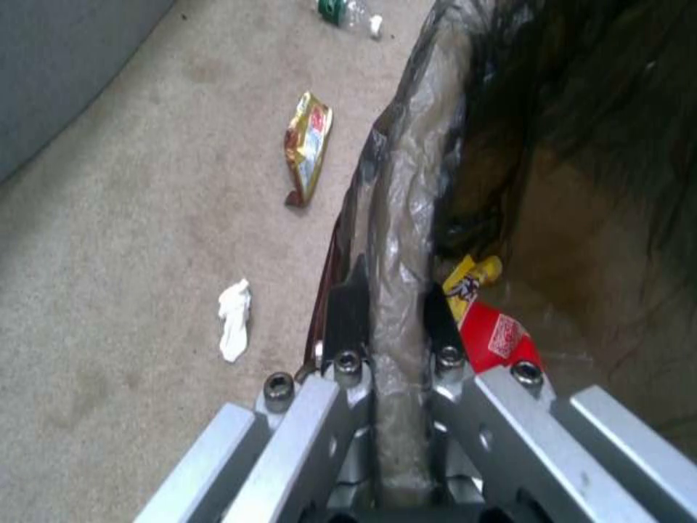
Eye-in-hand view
Estimate how far from the lens the white tissue wad is. If something is missing from the image, reply missing.
Answer: 46.5 centimetres.
Estimate how far from the lens the spot at pixel column 109, row 60 is.
Answer: 63.5 centimetres.
